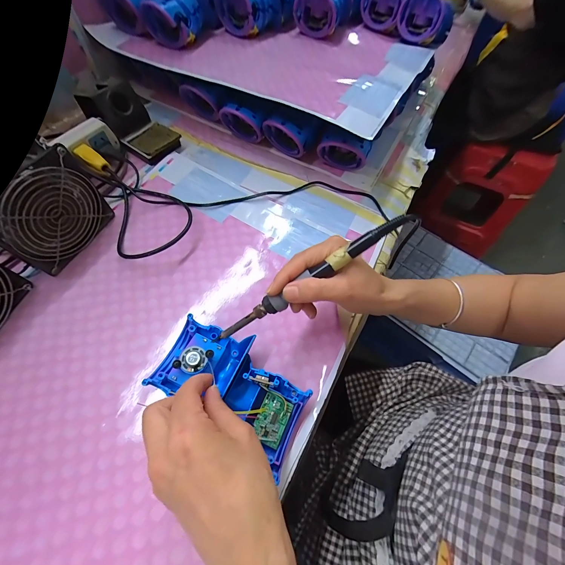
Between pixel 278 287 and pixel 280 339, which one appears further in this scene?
pixel 280 339

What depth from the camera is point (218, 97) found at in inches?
17.12

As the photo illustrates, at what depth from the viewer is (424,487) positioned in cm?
27.6

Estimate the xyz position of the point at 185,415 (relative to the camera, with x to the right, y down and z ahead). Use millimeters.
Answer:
(-65, 89, 179)

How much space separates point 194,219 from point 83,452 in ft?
0.987

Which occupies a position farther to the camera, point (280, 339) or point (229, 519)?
point (280, 339)

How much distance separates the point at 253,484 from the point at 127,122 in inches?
21.01

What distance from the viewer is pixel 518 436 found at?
7.01 inches

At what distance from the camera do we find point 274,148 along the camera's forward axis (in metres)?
0.479

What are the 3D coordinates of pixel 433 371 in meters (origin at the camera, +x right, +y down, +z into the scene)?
(0.270, 0.158, 0.476)

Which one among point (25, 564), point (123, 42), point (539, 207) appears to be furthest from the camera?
point (539, 207)

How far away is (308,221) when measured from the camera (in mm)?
407

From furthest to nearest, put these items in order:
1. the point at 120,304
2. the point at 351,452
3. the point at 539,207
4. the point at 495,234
the point at 539,207, the point at 495,234, the point at 351,452, the point at 120,304

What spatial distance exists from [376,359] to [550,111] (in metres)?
1.024

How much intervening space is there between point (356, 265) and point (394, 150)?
344 millimetres

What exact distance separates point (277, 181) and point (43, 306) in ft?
1.207

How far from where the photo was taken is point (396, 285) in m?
0.277

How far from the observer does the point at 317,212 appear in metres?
0.415

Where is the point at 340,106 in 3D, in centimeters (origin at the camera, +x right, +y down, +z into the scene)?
(8.3, -25.2, 38.2)

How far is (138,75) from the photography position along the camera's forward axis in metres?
0.519

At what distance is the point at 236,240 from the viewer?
38.7 cm

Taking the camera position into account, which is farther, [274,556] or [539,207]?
[539,207]

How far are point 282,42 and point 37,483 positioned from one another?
2.313 feet
